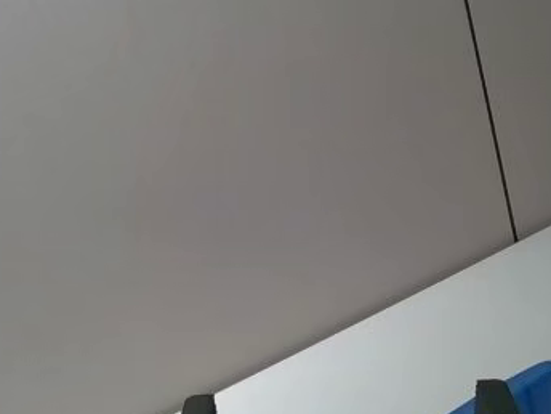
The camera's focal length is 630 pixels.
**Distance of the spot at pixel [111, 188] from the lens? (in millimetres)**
The camera is 522 millimetres from the spot at pixel [111, 188].

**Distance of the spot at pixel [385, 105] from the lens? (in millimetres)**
The camera is 591 millimetres from the spot at pixel [385, 105].

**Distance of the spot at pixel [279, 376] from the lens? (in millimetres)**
The camera is 572 millimetres from the spot at pixel [279, 376].

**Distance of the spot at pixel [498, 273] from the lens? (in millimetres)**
The camera is 615 millimetres from the spot at pixel [498, 273].

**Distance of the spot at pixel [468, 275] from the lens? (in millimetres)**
The camera is 630 millimetres from the spot at pixel [468, 275].

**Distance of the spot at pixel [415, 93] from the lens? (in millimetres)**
The camera is 599 millimetres from the spot at pixel [415, 93].

